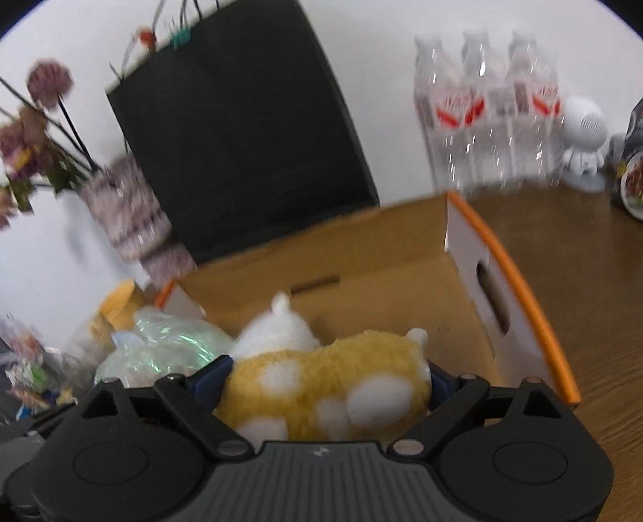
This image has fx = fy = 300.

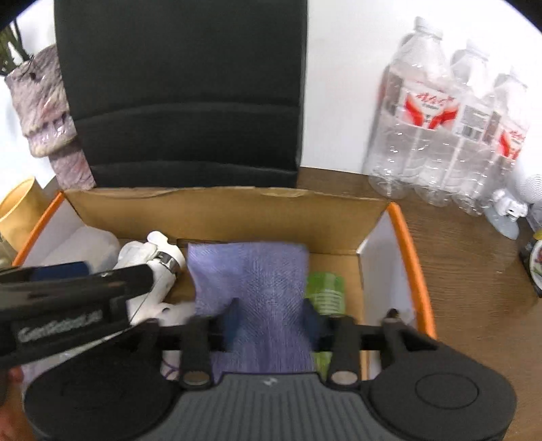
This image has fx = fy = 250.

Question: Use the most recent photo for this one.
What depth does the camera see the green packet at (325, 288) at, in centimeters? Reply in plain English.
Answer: Around 18.0 centimetres.

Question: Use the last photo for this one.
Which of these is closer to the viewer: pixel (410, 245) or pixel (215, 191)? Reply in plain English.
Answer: Pixel (410, 245) is nearer the lens.

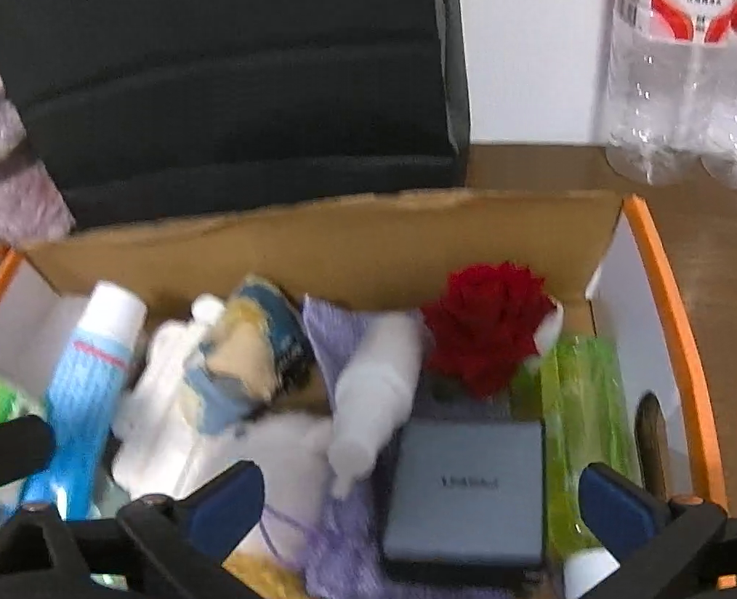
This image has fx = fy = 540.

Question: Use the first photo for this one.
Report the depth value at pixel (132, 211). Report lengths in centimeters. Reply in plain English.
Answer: Close to 34.3 centimetres.

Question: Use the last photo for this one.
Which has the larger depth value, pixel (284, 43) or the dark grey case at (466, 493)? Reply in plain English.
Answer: Pixel (284, 43) is deeper.

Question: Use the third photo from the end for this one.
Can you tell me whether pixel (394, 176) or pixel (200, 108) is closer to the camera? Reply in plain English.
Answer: That's pixel (200, 108).

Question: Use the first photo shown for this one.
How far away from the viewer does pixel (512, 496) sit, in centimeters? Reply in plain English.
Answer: Pixel (512, 496) sits about 3.5 centimetres away.

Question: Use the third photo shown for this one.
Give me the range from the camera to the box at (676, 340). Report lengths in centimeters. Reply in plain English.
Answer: Depth: 15.4 centimetres.

